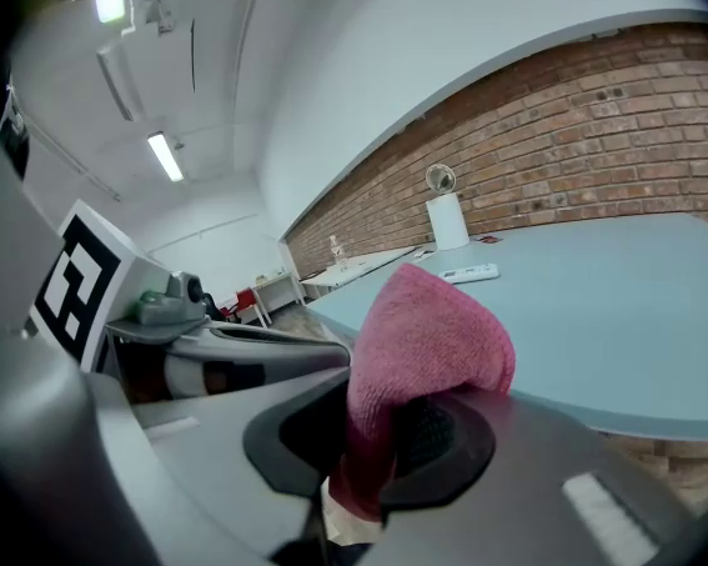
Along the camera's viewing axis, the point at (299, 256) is 3545 millimeters out.
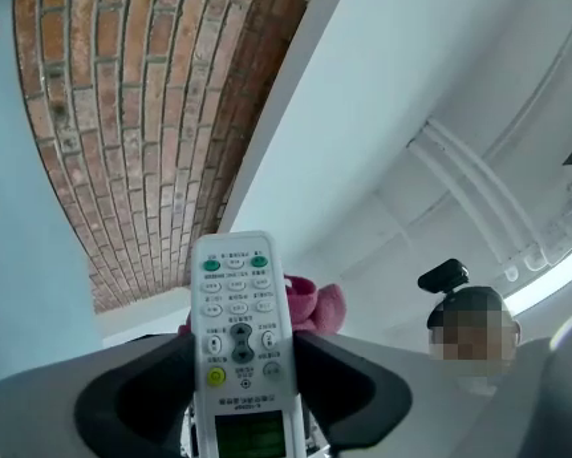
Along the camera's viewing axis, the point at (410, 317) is 2156 millimeters out.
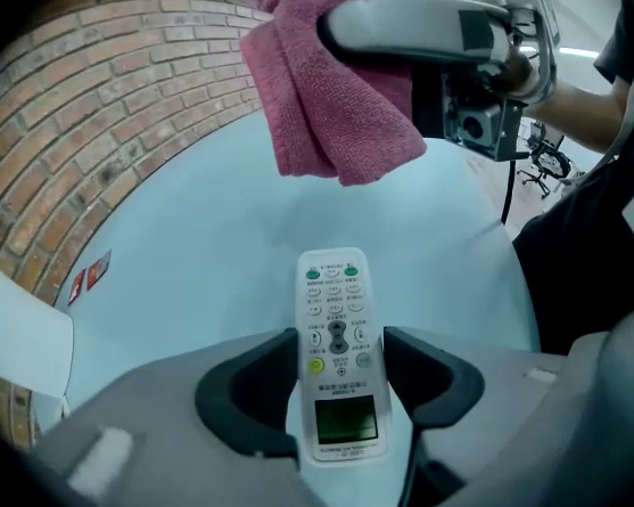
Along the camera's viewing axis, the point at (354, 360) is 95 millimeters out.
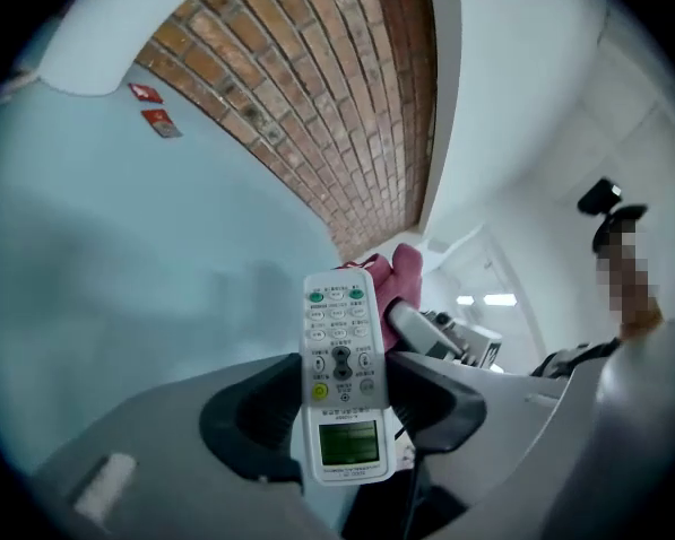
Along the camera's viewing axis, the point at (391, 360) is 79 millimeters out.
